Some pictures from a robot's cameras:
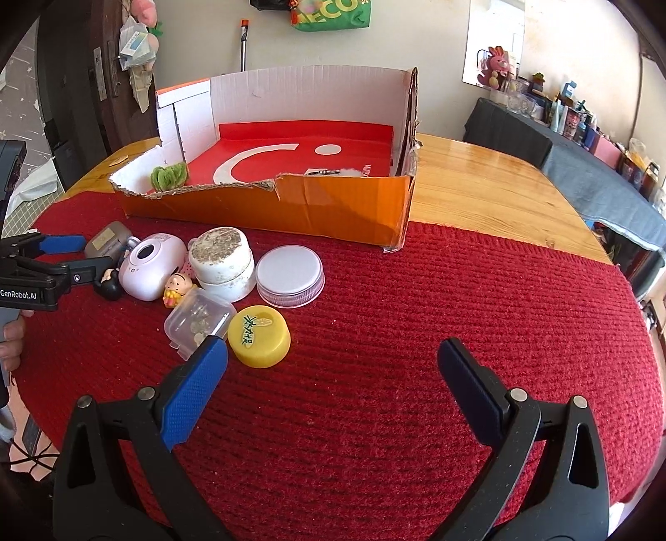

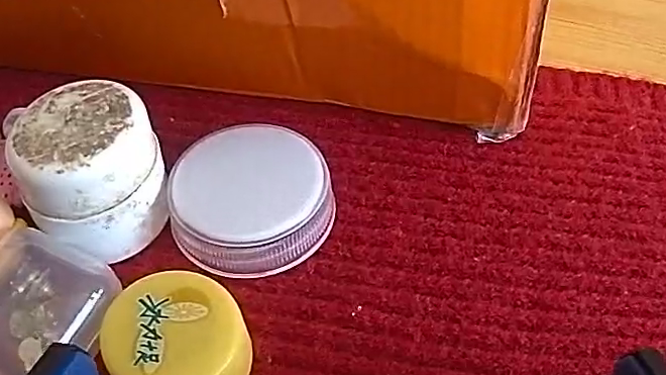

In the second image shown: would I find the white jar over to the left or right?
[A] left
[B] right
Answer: [A] left
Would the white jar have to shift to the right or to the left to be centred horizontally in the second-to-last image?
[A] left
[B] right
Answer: [B] right
